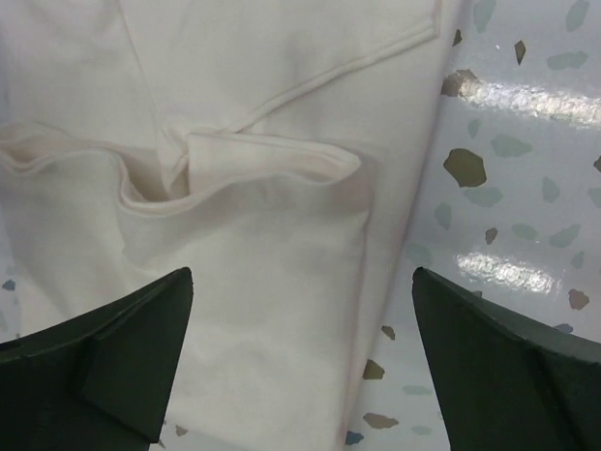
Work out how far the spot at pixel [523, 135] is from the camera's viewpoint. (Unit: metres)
About 0.168 metres.
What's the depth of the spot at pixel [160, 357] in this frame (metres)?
Estimated at 0.116 metres.
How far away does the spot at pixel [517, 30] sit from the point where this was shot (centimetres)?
Looks like 15.8 centimetres.
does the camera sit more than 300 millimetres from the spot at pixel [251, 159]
no
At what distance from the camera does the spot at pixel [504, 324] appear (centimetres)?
Somewhere near 8.8 centimetres.
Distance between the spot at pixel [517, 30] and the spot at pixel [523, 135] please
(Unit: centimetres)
About 4.3 centimetres, straight-line.
